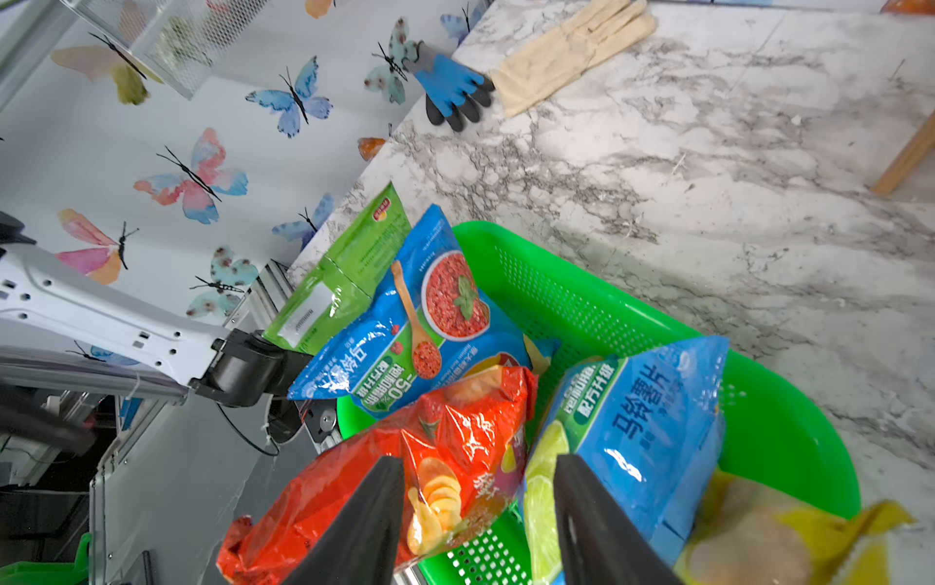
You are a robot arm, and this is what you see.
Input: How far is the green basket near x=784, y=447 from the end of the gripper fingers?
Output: The green basket near x=784, y=447 lies roughly 24.2 centimetres from the fingertips.
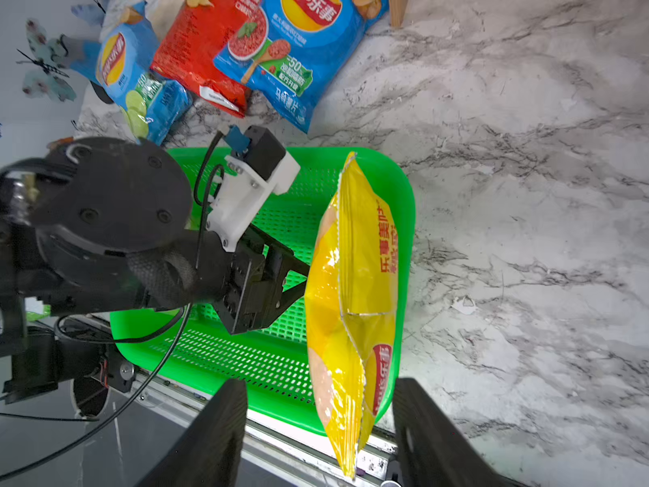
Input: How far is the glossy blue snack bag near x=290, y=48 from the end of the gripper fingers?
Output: The glossy blue snack bag near x=290, y=48 lies roughly 39.2 centimetres from the fingertips.
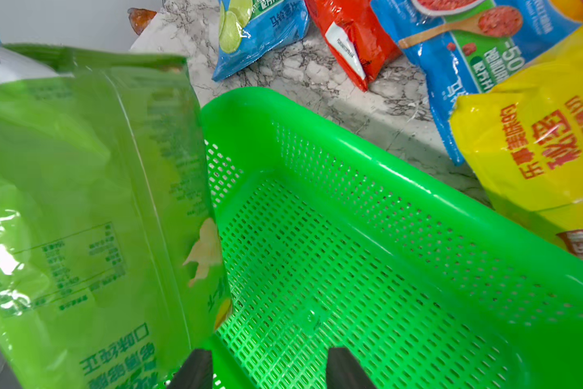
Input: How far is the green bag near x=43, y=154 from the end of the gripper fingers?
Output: The green bag near x=43, y=154 lies roughly 12.2 centimetres from the fingertips.
